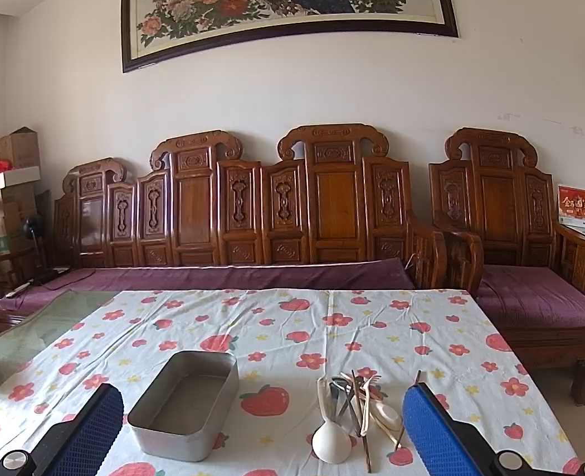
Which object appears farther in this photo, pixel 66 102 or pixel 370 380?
pixel 66 102

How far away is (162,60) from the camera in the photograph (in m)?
1.634

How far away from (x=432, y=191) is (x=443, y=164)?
146 mm

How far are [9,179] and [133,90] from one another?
934 millimetres

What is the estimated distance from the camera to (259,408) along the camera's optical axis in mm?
485

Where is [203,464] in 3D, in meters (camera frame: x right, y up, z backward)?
(-0.115, -0.294, -0.370)

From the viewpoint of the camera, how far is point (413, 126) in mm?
1527

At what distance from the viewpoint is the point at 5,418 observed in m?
0.401

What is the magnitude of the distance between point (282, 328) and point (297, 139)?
1084 millimetres

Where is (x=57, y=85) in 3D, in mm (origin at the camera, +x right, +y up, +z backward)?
(-1526, 1113, -1754)

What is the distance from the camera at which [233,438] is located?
42.0 cm

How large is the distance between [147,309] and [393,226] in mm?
1107

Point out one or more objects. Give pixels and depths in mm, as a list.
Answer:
- carved wooden sofa (266, 217): 1625 mm

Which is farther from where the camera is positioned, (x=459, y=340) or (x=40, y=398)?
(x=459, y=340)

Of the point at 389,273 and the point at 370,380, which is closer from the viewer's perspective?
the point at 370,380

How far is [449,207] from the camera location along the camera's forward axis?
58.63 inches

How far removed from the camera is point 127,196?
1764mm

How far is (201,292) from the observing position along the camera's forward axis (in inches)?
38.70
